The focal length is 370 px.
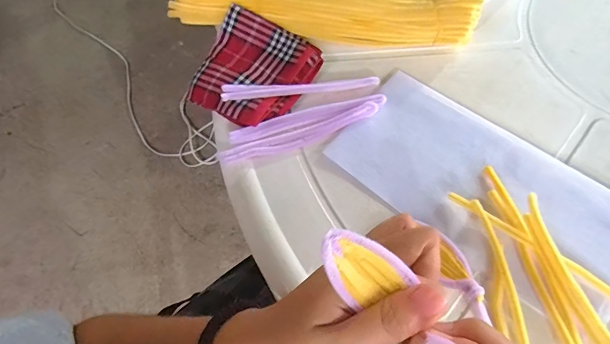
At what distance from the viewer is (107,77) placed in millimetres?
1415

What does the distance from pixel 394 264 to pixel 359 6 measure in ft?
0.895

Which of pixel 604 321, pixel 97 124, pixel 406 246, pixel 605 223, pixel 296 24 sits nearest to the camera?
pixel 406 246

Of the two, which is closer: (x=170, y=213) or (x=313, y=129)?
(x=313, y=129)

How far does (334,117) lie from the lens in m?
0.336

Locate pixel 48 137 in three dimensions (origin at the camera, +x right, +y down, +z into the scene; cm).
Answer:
(-86.9, -11.5, 124.1)

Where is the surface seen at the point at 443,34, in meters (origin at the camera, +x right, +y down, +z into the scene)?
(0.132, -0.131, 0.349)

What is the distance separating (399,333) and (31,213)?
132.2cm

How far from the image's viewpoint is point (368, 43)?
0.368 meters

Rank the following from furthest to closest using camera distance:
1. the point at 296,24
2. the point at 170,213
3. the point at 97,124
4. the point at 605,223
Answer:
1. the point at 97,124
2. the point at 170,213
3. the point at 296,24
4. the point at 605,223

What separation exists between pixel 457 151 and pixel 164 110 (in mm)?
1106

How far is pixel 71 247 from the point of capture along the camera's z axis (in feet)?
3.569

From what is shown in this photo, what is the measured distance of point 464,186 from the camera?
0.307 metres

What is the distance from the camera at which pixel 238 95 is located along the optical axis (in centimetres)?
33.5

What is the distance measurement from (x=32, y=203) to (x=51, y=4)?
2.700ft

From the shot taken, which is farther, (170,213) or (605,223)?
(170,213)

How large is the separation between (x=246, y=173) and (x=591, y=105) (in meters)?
0.320

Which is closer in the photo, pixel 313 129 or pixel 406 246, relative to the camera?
pixel 406 246

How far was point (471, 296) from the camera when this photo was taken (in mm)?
251

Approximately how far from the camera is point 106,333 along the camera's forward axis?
0.301 meters

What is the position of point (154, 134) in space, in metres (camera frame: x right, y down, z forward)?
(-0.496, -0.124, 1.207)

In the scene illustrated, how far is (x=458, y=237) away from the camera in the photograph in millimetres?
292

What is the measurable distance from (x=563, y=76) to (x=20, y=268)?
4.434ft
